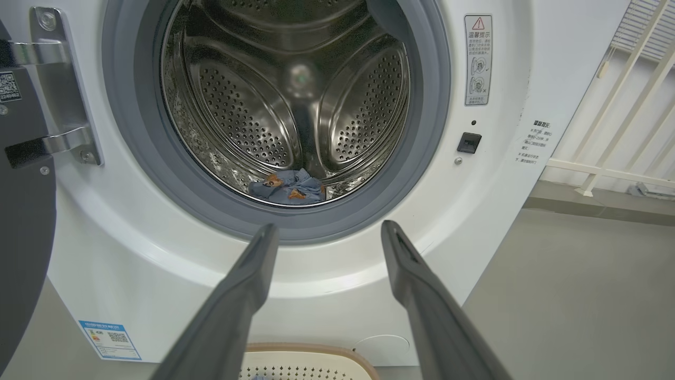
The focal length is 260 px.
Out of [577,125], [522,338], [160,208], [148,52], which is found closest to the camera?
[148,52]

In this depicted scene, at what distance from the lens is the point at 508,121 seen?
26.9 centimetres

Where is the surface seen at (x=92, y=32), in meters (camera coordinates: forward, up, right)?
(0.207, 0.130, -0.209)

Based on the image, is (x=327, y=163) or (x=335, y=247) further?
(x=327, y=163)

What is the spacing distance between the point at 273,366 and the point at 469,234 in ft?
1.128

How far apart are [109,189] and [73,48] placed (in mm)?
142

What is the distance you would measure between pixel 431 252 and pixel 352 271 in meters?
0.110

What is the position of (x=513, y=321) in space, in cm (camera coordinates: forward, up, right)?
(65.6, -35.4, 45.7)

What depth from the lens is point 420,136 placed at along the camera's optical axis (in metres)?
0.281

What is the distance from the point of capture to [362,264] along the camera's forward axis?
0.363 m

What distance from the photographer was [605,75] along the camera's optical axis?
1067 mm

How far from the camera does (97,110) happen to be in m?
0.236

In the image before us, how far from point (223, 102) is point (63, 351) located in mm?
555

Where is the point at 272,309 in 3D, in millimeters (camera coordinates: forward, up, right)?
(370, -179, -93)

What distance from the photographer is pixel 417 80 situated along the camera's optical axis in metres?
0.259

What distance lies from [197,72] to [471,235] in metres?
0.598

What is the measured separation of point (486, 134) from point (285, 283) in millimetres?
320

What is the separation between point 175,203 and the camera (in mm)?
297

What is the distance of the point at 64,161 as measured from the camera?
24.8 cm

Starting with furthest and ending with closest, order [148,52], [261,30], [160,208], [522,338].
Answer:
1. [522,338]
2. [261,30]
3. [160,208]
4. [148,52]

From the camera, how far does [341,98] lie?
570 millimetres

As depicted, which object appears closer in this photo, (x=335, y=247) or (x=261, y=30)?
(x=335, y=247)

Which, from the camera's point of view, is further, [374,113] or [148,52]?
[374,113]
